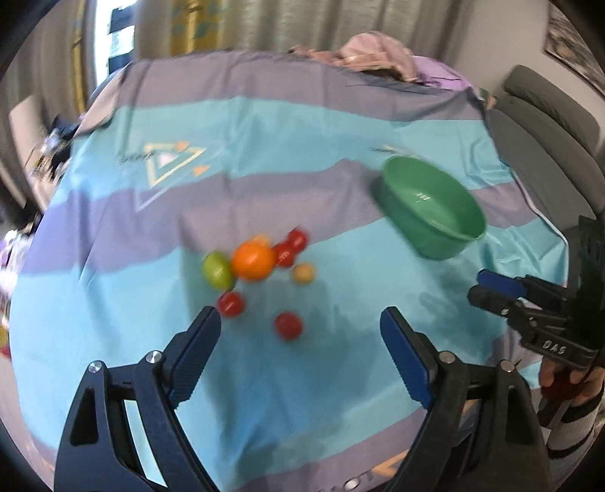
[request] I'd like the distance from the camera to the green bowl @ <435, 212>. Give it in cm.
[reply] 40 cm
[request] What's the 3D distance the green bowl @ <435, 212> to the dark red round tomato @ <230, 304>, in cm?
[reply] 40 cm
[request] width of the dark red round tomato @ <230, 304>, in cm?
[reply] 3 cm
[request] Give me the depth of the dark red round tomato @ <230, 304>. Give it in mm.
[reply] 213 mm
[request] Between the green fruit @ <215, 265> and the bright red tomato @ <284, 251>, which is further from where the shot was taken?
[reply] the bright red tomato
